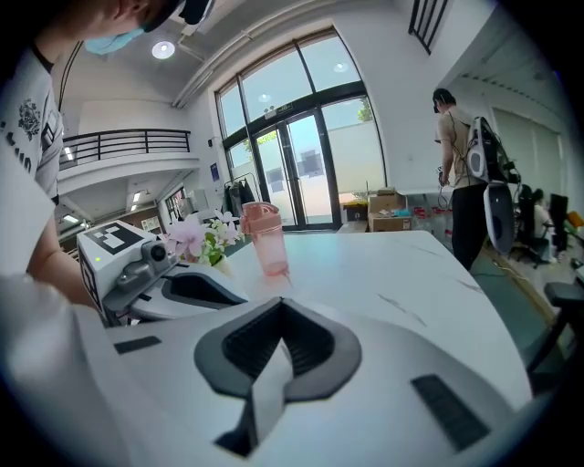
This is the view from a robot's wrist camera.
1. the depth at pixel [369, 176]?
2.06 metres
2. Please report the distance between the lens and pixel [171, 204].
5.11 metres
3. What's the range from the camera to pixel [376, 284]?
0.24 metres
